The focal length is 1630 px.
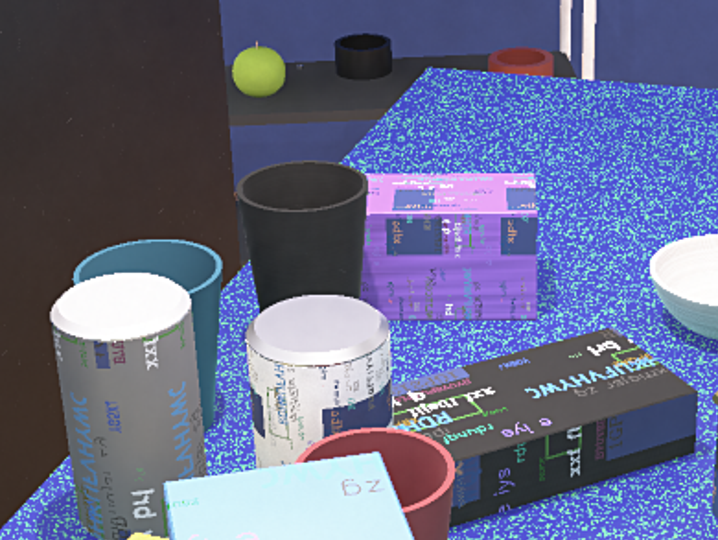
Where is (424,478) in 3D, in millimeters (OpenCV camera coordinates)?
(28, 90, 702)

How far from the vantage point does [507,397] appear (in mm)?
843

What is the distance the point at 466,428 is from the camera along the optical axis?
817 mm

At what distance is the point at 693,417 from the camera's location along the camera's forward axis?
0.847 m

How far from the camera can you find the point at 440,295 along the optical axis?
3.280 feet

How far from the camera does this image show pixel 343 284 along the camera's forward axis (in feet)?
3.053

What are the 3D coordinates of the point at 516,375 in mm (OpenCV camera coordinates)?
(84, 56, 864)

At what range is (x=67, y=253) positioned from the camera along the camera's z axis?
127.9 cm

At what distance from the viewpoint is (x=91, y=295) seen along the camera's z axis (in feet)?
2.564

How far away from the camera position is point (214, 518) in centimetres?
47.7

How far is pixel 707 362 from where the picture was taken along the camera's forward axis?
0.947 meters

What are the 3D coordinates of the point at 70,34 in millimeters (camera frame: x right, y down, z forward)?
(-219, -179, 1249)
